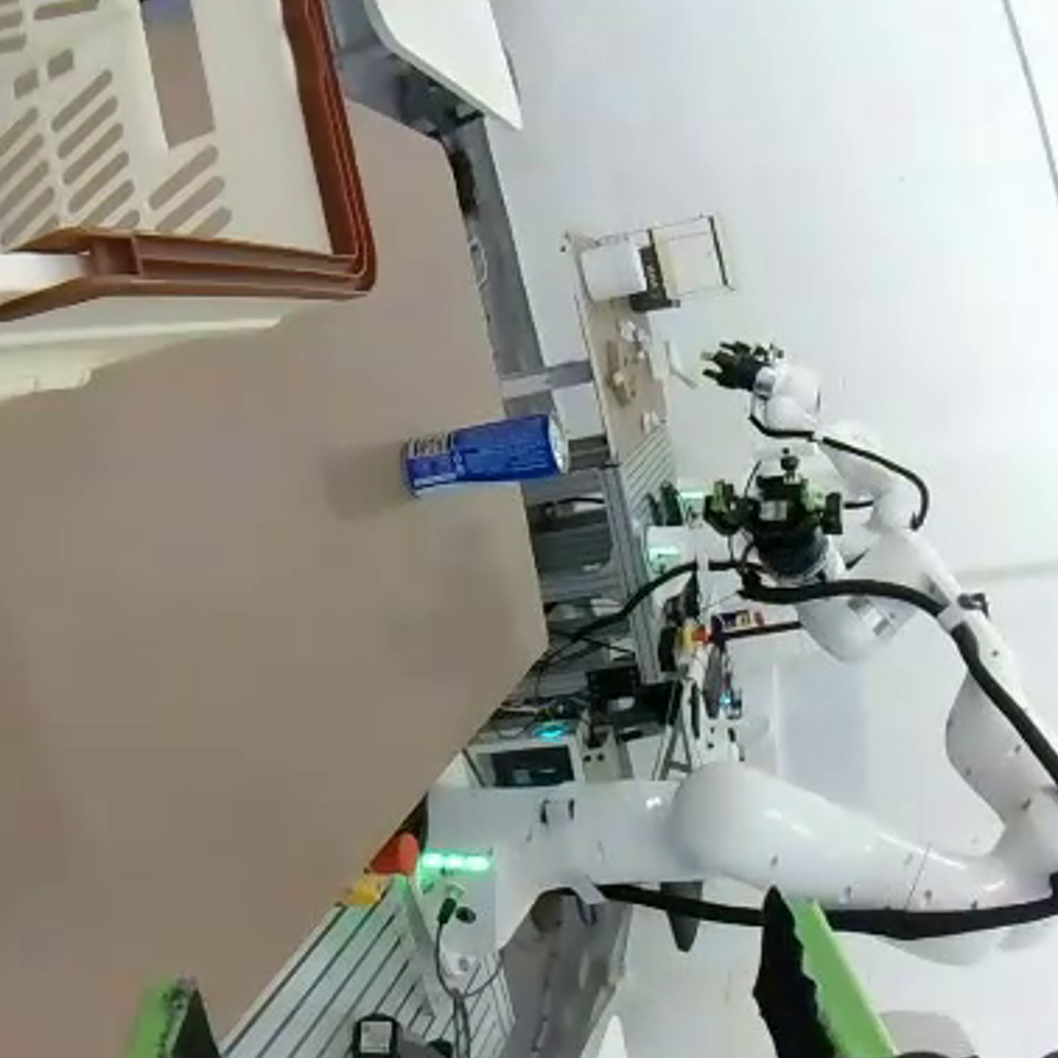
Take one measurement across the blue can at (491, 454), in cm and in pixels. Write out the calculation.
Actual size ≈ 13.8 cm
Edges: (404, 469), (564, 442)
Apparent size = √((564 − 404)² + (469 − 442)²) = 162 px
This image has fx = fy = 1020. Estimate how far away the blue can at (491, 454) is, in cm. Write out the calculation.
Distance = focal length × actual size / apparent size = 1020 × 13.8 / 162 = 86.9 cm
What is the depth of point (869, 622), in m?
1.13
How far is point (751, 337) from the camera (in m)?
4.25
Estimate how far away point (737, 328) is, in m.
4.26
